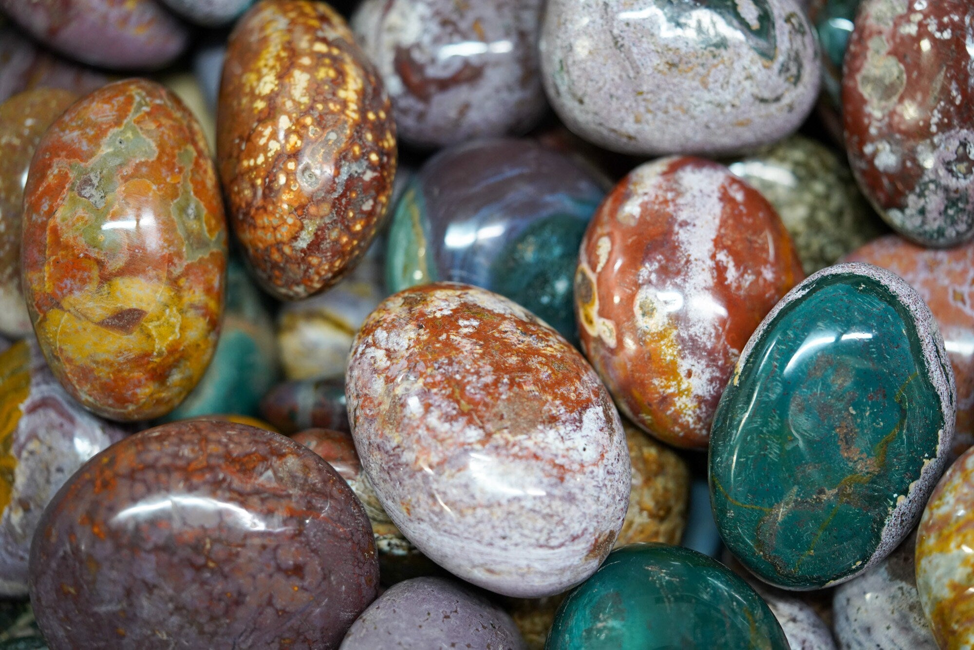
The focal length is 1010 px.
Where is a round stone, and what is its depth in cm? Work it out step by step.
Position in the image: (832, 428)
Endpoints: (779, 585), (884, 270)
Size in pixels = sqrt((884 - 779)**2 + (585 - 270)**2) = 332 px
Actual size ~ 5.7 cm
Distance = focal length * actual size / size in pixels = 1010 * 5.7 / 332 = 17.3 cm
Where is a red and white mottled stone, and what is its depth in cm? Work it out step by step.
Position in the image: (489, 437)
Endpoints: (386, 300), (585, 578)
Size in pixels = sqrt((585 - 386)**2 + (578 - 300)**2) = 342 px
Actual size ~ 5.8 cm
Distance = focal length * actual size / size in pixels = 1010 * 5.8 / 342 = 17.1 cm
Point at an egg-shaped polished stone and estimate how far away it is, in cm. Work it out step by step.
Position in the image: (123, 251)
Endpoints: (121, 82), (129, 418)
Size in pixels = sqrt((129 - 121)**2 + (418 - 82)**2) = 336 px
Actual size ~ 6.1 cm
Distance = focal length * actual size / size in pixels = 1010 * 6.1 / 336 = 18.3 cm
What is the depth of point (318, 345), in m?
0.234
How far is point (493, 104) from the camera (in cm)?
22.8
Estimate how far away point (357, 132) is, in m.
0.193
